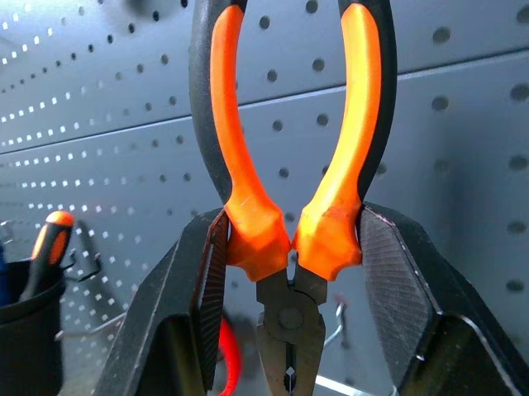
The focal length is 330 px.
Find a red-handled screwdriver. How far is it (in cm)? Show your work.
Pixel: (52, 241)
Opposite edges: (38, 293), (61, 211)
Size in pixels = sqrt((61 - 38)**2 + (293 - 211)**2) = 85 px
Real size ~ 7.0 cm
Depth = focal length * real size / size in pixels = 330 * 7.0 / 85 = 27.2 cm
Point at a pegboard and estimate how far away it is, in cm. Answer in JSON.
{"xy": [97, 143], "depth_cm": 26.9}
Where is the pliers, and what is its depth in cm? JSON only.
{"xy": [291, 327], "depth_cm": 9.9}
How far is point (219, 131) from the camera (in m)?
0.08
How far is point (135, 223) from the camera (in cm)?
26.5
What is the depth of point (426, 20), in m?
0.13
